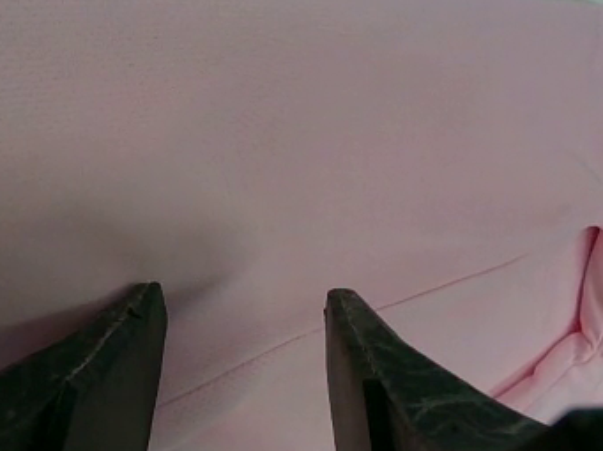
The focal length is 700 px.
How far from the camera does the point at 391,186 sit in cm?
20.4

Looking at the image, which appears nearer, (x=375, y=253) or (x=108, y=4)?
(x=108, y=4)

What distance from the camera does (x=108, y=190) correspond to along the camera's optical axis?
0.141 meters

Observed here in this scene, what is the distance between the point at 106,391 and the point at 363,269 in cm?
10.8

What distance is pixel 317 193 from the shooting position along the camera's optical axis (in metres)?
0.184

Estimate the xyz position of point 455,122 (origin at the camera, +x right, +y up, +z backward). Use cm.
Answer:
(4.8, 3.2, -22.3)

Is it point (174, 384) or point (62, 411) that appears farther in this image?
point (174, 384)

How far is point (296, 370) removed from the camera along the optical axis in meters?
0.190

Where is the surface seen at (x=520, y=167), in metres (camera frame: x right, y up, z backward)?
(0.078, 0.021, -0.253)

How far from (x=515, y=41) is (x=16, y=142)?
178 mm

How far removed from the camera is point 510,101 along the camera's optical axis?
0.800ft

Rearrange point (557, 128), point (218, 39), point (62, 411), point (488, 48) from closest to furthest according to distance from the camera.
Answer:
point (62, 411) → point (218, 39) → point (488, 48) → point (557, 128)

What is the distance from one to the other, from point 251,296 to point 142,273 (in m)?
0.033

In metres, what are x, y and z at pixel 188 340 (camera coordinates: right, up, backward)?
(-0.027, -0.027, -0.162)

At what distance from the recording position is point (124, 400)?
0.399 feet

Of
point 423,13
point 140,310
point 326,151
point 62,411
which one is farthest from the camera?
point 423,13

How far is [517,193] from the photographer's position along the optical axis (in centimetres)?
25.5

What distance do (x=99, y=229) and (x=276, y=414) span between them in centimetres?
7.6

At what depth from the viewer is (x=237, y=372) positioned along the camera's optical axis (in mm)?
175

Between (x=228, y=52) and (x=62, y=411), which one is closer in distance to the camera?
(x=62, y=411)

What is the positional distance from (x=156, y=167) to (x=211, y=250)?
0.082 feet

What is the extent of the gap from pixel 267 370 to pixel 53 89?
9.1 centimetres

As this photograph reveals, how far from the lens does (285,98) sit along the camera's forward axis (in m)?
0.172
